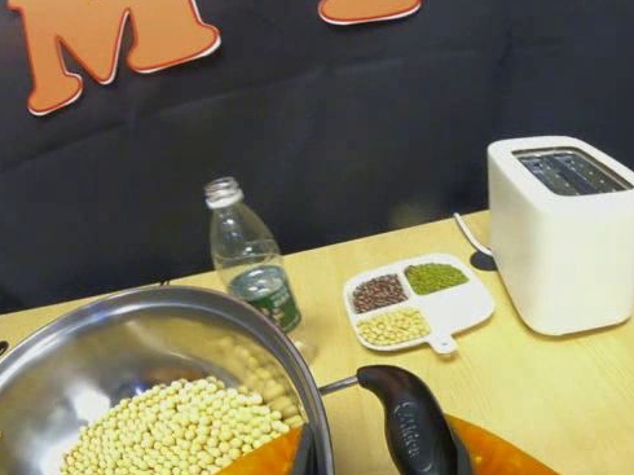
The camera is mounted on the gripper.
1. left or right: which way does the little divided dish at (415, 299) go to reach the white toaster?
right
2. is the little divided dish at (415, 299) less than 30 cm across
yes
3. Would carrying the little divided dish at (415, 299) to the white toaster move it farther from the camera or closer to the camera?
closer
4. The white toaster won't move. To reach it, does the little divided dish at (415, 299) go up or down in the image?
up
